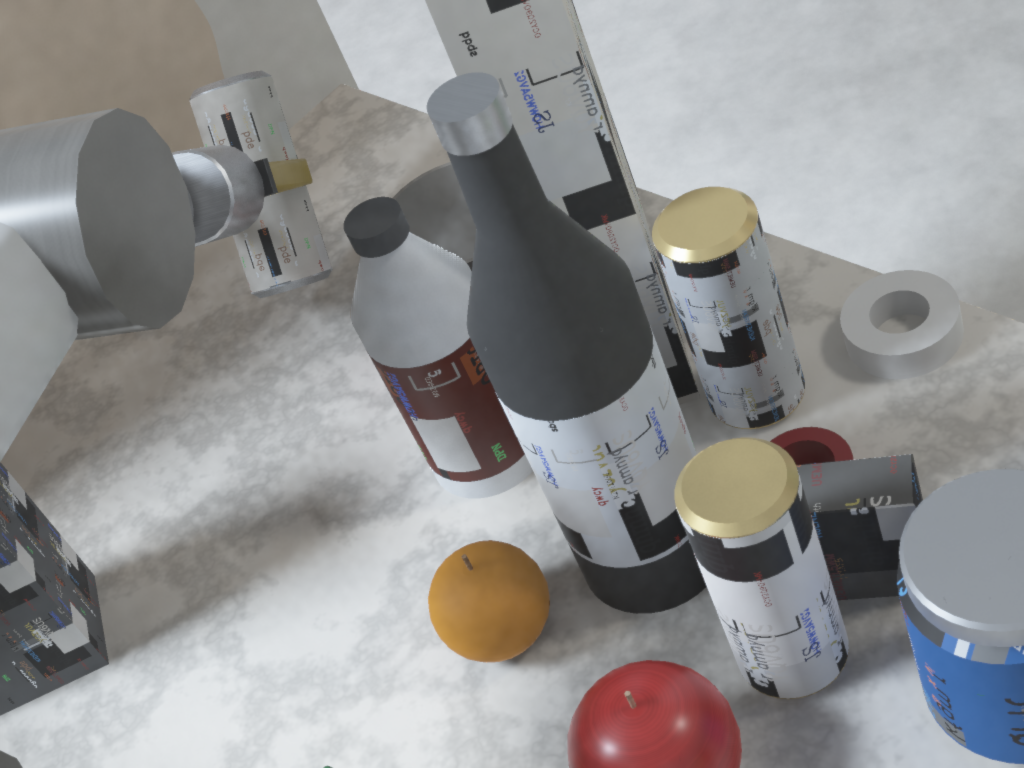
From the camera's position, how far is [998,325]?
875 mm

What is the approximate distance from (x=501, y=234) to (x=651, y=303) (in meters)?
0.200

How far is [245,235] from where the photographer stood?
101.1 centimetres

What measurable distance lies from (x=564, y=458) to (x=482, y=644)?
11.6 cm

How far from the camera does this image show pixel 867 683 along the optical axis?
75.6 centimetres

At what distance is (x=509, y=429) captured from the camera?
2.896 feet

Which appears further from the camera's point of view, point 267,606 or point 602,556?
point 267,606

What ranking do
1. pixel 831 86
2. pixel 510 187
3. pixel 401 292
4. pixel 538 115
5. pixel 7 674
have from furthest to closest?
1. pixel 831 86
2. pixel 7 674
3. pixel 401 292
4. pixel 538 115
5. pixel 510 187

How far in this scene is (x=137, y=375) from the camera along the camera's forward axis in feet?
3.532

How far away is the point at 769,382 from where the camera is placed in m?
0.852

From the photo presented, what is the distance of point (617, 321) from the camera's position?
0.695 metres

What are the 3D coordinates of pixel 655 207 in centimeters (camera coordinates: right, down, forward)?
(9.0, -11.1, 102.7)

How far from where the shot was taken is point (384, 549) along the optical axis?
2.970 ft

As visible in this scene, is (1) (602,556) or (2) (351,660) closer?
(1) (602,556)

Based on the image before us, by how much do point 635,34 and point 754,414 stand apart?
4.753 ft

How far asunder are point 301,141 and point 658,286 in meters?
0.442

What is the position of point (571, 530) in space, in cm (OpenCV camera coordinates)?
(2.9, 7.0, 78.9)
